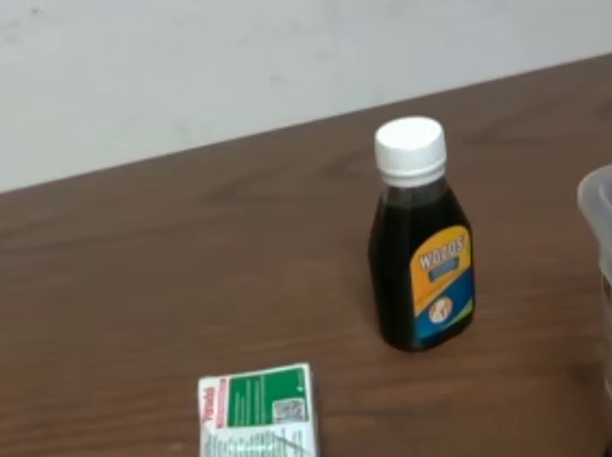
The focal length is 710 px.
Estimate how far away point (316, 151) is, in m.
0.566
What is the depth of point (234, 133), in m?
0.619
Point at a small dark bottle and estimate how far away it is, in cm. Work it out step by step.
Pixel: (421, 229)
Edge pixels: (372, 235), (472, 231)
Size in pixels = sqrt((472 - 372)^2 + (235 - 231)^2) = 100 px
Physical size ≈ 4.5 cm
Distance from the camera = focal length * physical size / size in pixels = 710 * 4.5 / 100 = 31.9 cm
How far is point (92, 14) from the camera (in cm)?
56.3
